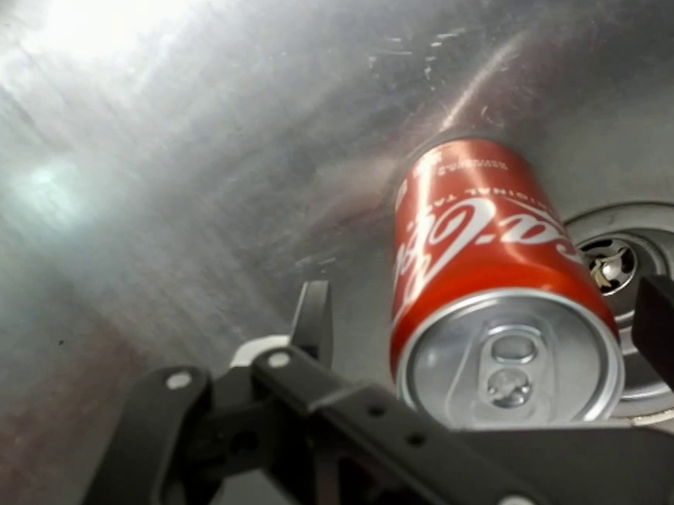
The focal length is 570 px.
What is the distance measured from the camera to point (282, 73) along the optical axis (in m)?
0.21

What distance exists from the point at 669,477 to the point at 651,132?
15.9cm

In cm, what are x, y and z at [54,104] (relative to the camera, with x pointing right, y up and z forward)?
(-10.4, 5.5, 21.7)

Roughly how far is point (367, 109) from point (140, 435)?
14.8 centimetres

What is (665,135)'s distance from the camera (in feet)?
0.66

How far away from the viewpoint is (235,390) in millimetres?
117

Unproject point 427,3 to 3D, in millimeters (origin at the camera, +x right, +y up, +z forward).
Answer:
(32, 87, 195)

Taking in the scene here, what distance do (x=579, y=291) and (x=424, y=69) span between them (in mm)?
105

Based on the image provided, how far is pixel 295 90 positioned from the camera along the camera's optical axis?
0.21m

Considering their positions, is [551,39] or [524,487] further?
[551,39]

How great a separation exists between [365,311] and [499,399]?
0.11 metres

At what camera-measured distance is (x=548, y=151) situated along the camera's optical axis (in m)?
0.21

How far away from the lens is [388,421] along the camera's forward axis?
9.0 centimetres

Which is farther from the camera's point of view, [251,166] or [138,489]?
[251,166]

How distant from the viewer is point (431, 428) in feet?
0.29

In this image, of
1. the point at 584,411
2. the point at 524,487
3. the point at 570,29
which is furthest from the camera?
the point at 570,29

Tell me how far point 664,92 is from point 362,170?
0.372 feet

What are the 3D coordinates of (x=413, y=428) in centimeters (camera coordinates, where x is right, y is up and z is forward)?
(1.2, -2.7, 8.8)

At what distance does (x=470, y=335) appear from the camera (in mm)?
138

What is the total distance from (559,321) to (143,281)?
169 millimetres

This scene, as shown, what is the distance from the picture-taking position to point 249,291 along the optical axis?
9.60 inches

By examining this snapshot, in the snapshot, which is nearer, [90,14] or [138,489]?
[138,489]

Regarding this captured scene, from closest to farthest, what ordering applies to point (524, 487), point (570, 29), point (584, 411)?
point (524, 487) < point (584, 411) < point (570, 29)
